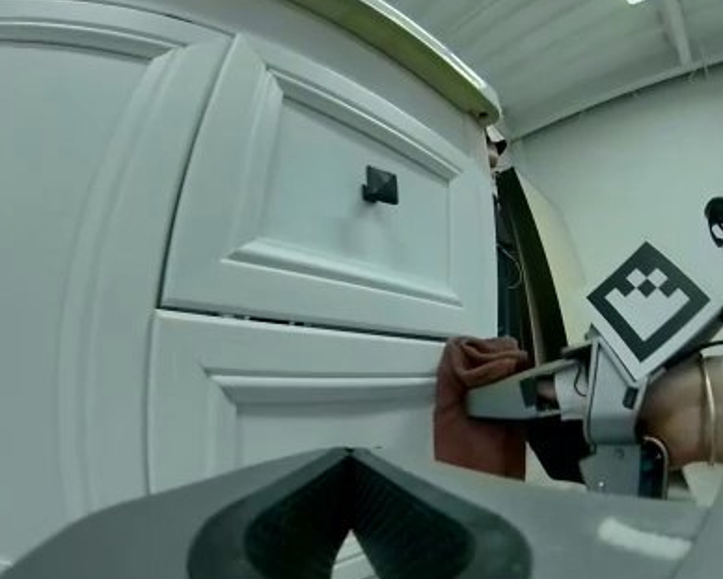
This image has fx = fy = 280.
What depth does the camera see the surface at (233, 103) at? Measure in inches.
=> 6.6 in
camera to the surface at (300, 483) distance pls
Measure in inches.
=> 2.9 in
Which object has the greater depth, the surface at (509, 146) or the surface at (487, 453)?
=> The surface at (509, 146)
what depth is the surface at (146, 144) at
Measure in inches.
=> 5.3 in
